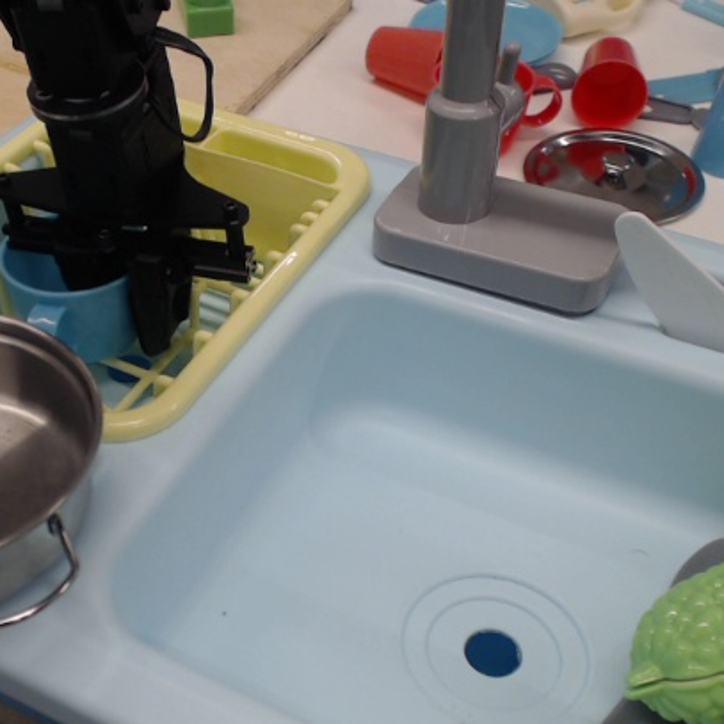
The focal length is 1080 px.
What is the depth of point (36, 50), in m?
0.338
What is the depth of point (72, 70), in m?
0.341
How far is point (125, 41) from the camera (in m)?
0.344
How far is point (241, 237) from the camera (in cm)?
38.5
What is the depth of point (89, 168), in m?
0.369
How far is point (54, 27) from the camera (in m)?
0.331
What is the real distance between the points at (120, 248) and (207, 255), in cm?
3.5
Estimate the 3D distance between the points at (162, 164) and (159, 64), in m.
0.035
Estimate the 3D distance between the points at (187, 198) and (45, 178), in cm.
5.7
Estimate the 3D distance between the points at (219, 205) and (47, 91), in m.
0.070
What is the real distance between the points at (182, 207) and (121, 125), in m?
0.040
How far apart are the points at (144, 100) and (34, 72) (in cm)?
3.6
